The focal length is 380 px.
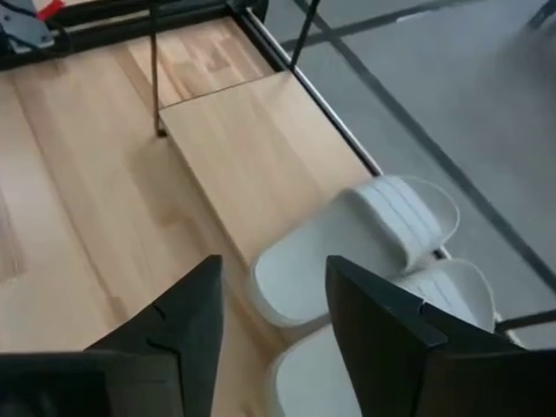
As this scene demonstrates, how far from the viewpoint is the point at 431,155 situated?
6.116ft

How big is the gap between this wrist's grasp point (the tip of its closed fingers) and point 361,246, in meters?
0.297

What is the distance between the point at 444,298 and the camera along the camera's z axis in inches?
13.91

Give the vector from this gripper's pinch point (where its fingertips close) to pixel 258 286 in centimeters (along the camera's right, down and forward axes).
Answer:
(-2.0, 5.3, 23.4)

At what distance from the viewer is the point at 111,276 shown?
1.275ft

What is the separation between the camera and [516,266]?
1670 mm

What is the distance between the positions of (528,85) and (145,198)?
2.557m

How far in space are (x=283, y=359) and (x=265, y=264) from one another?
84mm

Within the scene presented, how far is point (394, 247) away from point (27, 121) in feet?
1.498

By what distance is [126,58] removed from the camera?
53.1 cm

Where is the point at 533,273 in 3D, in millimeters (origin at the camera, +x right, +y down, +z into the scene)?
(1077, 277, 1673)

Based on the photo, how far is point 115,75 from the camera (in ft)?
1.678

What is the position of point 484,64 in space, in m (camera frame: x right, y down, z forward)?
(1.214, -0.851, 2.302)

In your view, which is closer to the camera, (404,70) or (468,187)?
(468,187)

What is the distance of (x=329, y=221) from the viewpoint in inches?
15.72

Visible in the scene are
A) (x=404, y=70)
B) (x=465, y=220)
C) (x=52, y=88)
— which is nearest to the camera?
(x=52, y=88)

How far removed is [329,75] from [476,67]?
3.113ft

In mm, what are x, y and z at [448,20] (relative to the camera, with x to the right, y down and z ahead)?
(1074, -1190, 2448)

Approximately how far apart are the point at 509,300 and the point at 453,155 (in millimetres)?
705

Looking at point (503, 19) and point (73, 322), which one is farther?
point (503, 19)

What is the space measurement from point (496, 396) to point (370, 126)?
191.2cm

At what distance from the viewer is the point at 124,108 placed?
491 mm

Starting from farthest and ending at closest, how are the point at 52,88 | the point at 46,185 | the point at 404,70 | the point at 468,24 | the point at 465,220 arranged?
the point at 468,24 → the point at 404,70 → the point at 465,220 → the point at 52,88 → the point at 46,185

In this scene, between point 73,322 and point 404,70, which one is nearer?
point 73,322

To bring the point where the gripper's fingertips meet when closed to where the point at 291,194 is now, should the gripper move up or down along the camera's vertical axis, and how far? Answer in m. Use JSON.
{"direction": "up", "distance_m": 0.035}

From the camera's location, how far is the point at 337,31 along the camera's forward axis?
7.094 ft

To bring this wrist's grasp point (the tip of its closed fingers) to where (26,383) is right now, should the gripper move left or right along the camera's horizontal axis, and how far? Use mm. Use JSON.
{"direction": "left", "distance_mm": 26}
